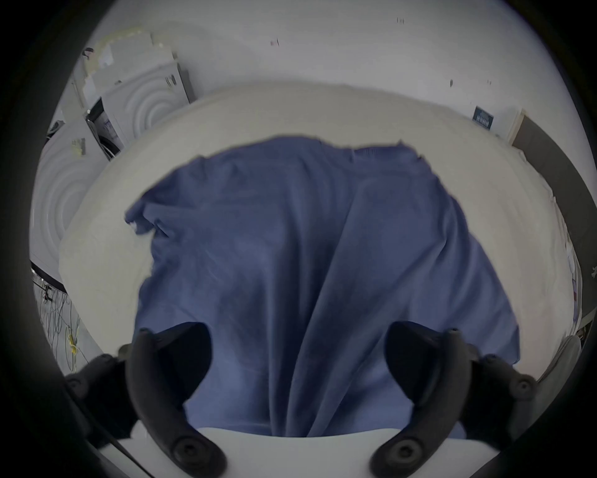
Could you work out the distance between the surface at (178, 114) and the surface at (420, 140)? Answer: ~33.8 in.
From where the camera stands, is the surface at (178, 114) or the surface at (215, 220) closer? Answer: The surface at (215, 220).
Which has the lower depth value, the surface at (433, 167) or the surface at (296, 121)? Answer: The surface at (433, 167).
